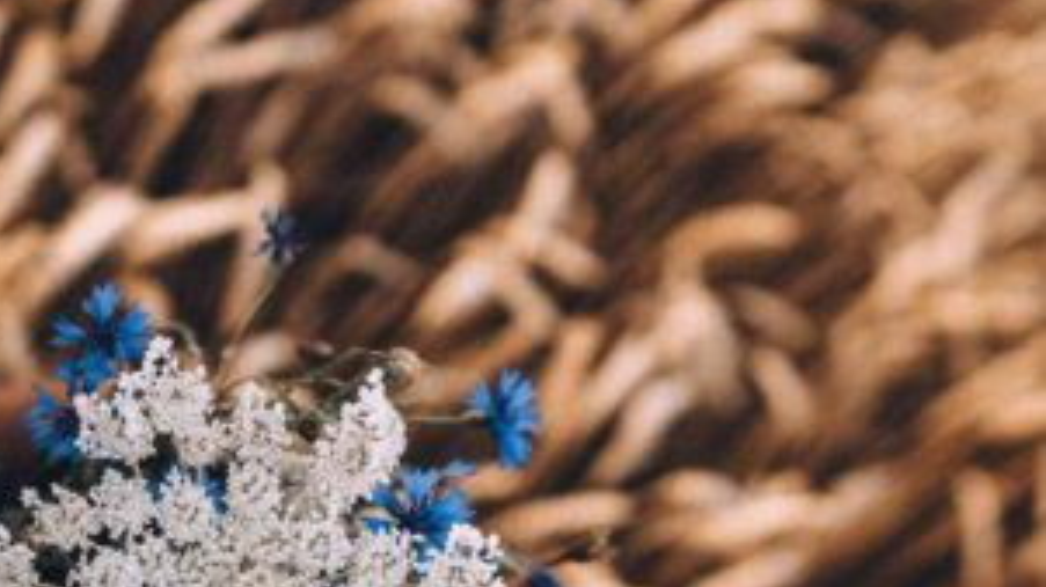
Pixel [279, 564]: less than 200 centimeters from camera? Yes.
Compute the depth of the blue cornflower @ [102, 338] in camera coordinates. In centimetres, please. Approximately 95.5 centimeters.
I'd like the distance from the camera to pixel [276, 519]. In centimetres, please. Approximately 93.0 centimeters.
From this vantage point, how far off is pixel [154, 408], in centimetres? Approximately 92.8 centimeters.
